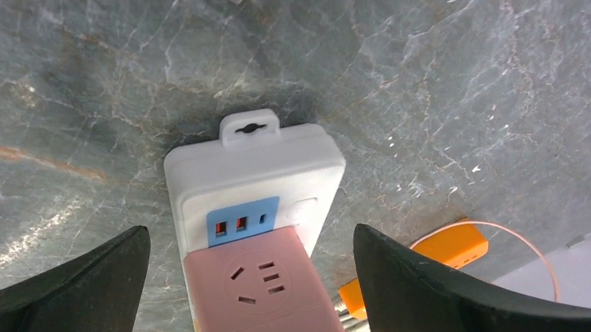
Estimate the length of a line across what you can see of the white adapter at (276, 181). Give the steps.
Actual size ≈ 7.8 cm
Endpoints: (168, 185), (340, 180)
Size in the image = sqrt((340 - 168)^2 + (185 - 180)^2) = 172 px
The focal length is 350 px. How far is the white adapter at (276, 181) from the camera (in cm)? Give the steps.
Depth = focal length * actual size / size in the image = 350 * 7.8 / 172 = 15.9 cm
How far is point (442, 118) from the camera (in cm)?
21.3
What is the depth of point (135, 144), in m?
0.149
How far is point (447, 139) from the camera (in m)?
0.234
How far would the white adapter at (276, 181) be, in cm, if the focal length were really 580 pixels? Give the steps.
Depth = focal length * actual size / size in the image = 580 * 7.8 / 172 = 26.3 cm
